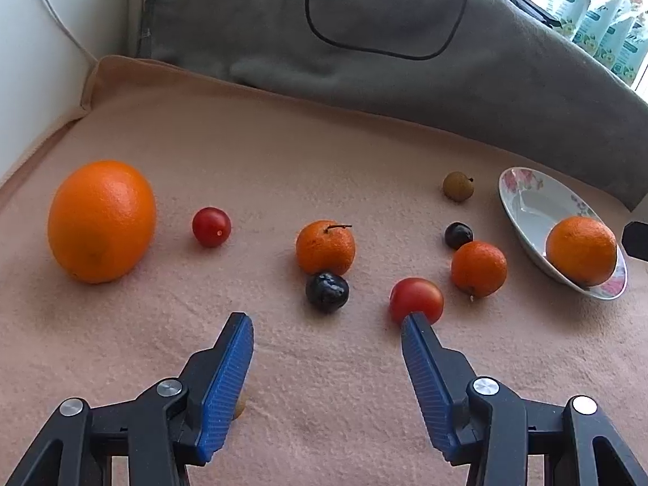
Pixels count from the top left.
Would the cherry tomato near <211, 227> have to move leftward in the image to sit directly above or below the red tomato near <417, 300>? no
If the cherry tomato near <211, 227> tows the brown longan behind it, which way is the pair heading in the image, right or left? left
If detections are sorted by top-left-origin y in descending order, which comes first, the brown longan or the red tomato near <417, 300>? the red tomato
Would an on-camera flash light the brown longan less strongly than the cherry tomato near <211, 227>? yes
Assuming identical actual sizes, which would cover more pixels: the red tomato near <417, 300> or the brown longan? the red tomato
